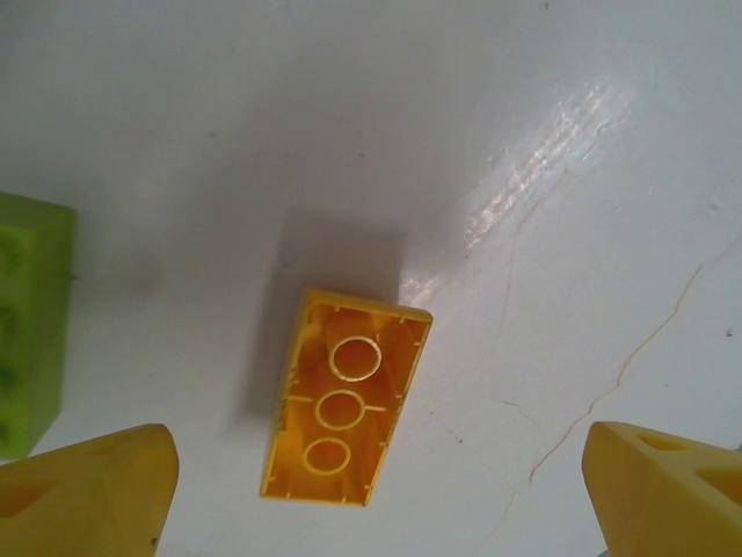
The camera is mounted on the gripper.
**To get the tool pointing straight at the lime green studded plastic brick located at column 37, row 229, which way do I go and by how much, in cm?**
left: 7.4, up: 3.9

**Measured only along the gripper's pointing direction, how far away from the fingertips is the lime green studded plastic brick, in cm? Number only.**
2.2

